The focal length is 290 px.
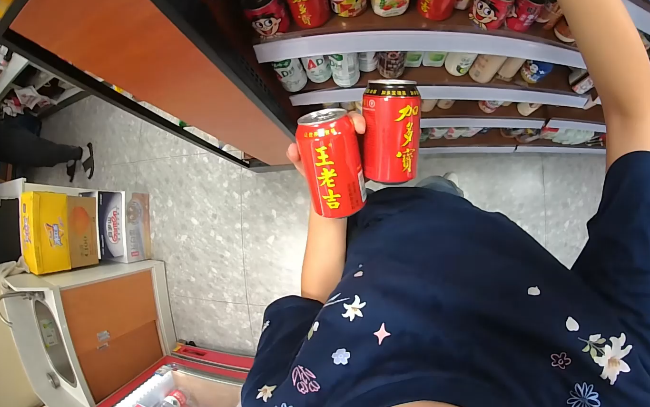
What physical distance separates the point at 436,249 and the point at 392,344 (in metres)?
0.117

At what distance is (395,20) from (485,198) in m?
1.232

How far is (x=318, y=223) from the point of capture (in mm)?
413

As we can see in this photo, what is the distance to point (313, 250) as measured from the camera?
423 millimetres

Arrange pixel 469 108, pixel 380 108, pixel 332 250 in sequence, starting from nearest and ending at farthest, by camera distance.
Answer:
pixel 380 108 < pixel 332 250 < pixel 469 108

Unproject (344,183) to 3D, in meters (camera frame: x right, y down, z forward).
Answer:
(0.020, -0.021, 0.302)

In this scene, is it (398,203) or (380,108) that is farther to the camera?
(398,203)

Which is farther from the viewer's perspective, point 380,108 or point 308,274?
point 308,274

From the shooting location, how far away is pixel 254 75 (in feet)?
1.634

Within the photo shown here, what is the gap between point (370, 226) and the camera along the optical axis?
1.390 feet

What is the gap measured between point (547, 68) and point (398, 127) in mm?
605

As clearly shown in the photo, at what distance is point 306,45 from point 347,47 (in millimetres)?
85

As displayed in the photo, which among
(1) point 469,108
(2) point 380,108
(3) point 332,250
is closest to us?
(2) point 380,108

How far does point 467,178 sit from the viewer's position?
1385 mm

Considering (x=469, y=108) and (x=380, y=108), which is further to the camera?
(x=469, y=108)

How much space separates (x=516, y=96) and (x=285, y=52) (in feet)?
2.783

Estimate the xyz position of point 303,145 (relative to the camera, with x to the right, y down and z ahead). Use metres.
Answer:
(-0.023, -0.059, 0.299)

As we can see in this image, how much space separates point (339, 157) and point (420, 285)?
0.486ft

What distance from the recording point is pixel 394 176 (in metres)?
0.319

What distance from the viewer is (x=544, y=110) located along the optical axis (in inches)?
32.58

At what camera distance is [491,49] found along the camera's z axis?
0.517 meters

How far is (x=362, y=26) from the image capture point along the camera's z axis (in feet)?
1.539

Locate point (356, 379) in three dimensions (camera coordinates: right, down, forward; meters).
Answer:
(0.020, 0.136, 0.195)
